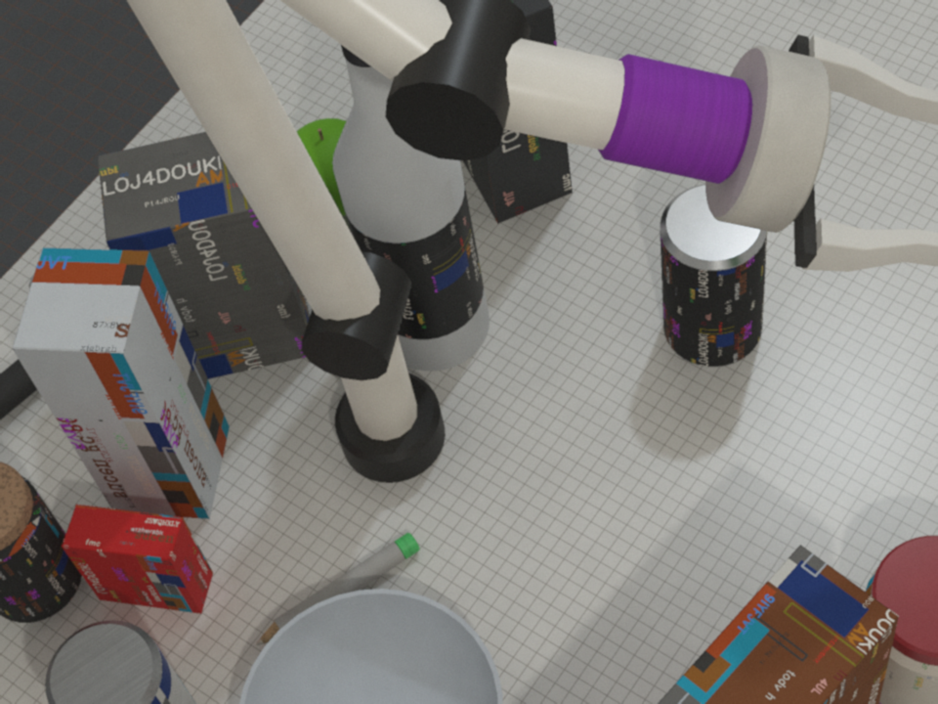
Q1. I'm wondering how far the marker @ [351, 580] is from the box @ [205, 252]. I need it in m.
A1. 0.224 meters

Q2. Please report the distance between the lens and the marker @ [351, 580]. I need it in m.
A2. 1.110 meters

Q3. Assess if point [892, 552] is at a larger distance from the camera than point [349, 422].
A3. Nope

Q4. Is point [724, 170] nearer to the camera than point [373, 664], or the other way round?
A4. Point [724, 170]

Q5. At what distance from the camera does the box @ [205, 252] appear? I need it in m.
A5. 1.101 meters

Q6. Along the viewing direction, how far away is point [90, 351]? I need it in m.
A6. 0.990 meters

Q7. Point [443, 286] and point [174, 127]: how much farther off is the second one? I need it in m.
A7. 0.221 meters

